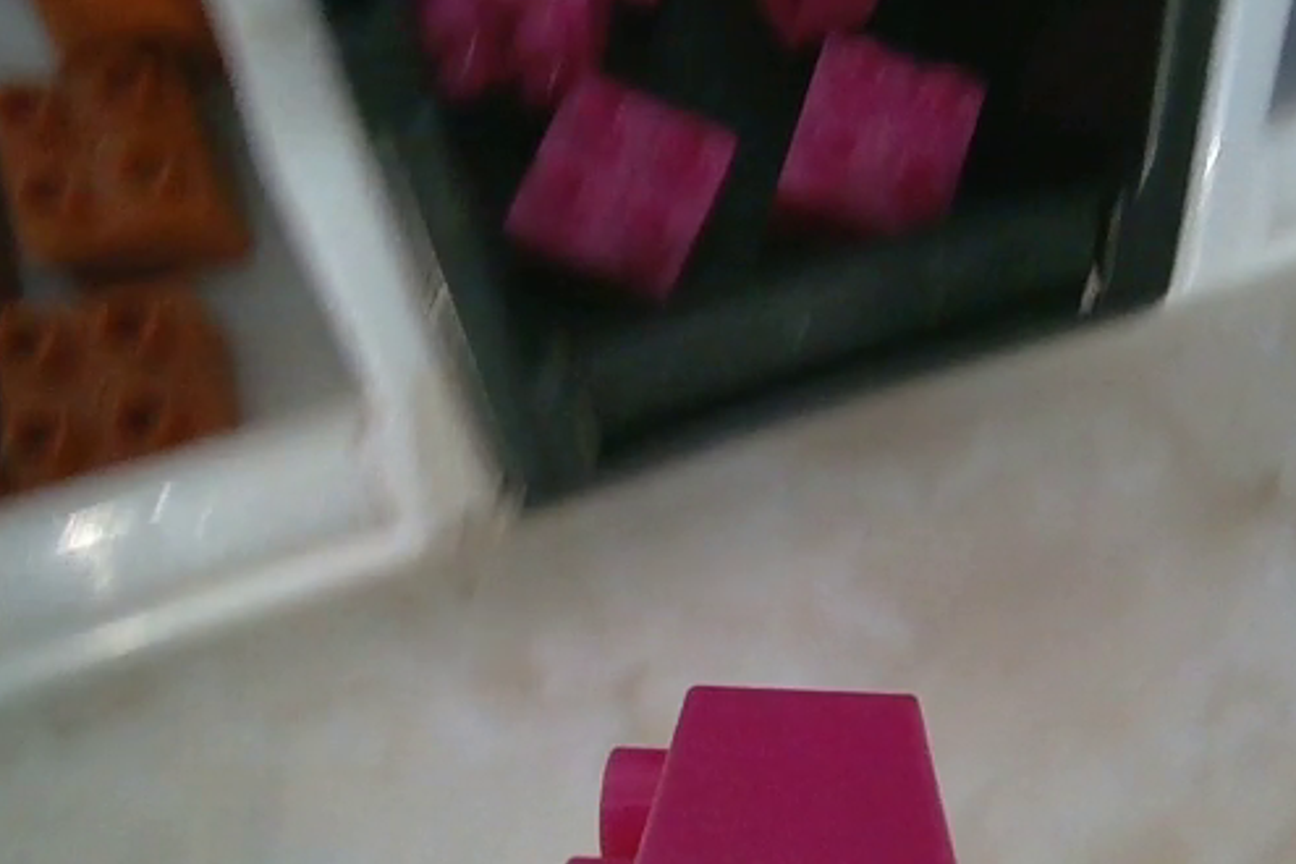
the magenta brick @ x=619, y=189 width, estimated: 3 cm
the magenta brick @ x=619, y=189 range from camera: 18 cm
